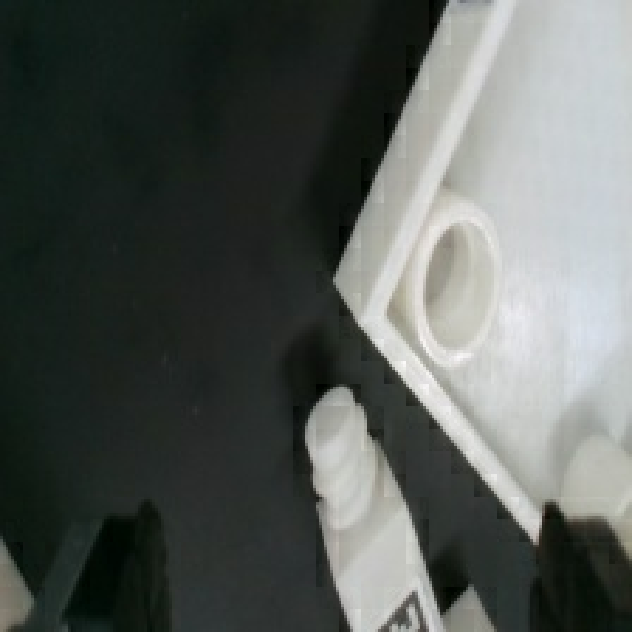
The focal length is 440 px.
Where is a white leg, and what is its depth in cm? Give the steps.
Pixel: (356, 509)
Edge pixels: (323, 529), (404, 504)
Size in pixels = sqrt((404 - 323)^2 + (529 - 504)^2) = 85 px
Actual size ≈ 3.1 cm
Distance = focal length * actual size / size in pixels = 440 * 3.1 / 85 = 16.0 cm
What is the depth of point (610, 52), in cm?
18.2
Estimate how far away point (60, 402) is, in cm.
15.3
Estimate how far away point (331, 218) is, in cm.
16.5
